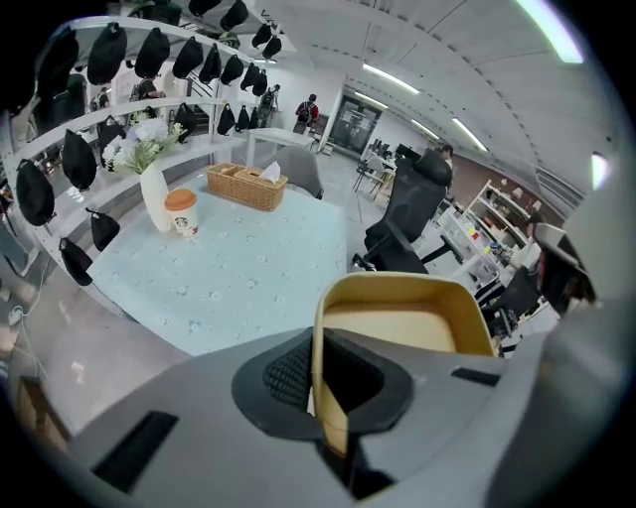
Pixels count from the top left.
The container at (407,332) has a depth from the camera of 0.14 m.
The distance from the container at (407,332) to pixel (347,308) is 0.08 m.
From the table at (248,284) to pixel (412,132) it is 7.35 m.
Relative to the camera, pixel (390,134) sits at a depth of 4.55 m.
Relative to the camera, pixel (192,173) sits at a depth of 1.41 m.
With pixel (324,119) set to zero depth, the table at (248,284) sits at -3.36 m.
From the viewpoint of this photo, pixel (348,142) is 5.05 m away.
